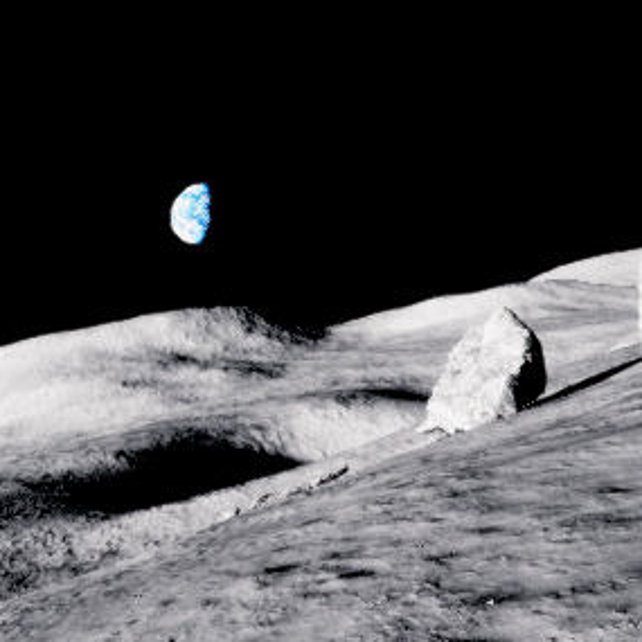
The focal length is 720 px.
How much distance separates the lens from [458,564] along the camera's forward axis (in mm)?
9316

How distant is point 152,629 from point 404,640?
16.0ft

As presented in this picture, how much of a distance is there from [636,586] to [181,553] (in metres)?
16.3

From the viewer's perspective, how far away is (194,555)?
18.8 meters

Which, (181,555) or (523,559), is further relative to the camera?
(181,555)

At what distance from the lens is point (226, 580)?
1278 cm

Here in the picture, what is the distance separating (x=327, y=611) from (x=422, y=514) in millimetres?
4261

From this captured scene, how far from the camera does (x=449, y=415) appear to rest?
37.8 meters

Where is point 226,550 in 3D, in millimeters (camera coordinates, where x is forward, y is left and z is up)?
(17162, 2010, -4902)

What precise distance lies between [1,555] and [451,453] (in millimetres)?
59932

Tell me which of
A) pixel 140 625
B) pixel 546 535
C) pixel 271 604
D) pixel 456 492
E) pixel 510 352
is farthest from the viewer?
pixel 510 352

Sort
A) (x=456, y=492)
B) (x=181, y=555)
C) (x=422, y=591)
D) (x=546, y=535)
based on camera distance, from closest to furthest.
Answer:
1. (x=422, y=591)
2. (x=546, y=535)
3. (x=456, y=492)
4. (x=181, y=555)

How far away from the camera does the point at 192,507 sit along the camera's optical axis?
74.1 meters

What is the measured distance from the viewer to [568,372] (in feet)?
208

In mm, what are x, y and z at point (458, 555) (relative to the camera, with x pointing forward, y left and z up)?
(9729, -1789, -2892)

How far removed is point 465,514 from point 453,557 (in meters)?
2.37

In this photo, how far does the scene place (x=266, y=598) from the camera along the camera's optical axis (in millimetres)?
10590

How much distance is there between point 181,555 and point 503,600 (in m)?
14.1

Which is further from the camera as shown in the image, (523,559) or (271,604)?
(271,604)

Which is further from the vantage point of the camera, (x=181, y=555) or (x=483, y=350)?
(x=483, y=350)

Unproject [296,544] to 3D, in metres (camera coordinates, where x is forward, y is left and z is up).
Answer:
(14.56, 0.40, -4.07)

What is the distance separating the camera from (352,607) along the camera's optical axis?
8.85 meters

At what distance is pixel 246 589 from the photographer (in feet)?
37.9
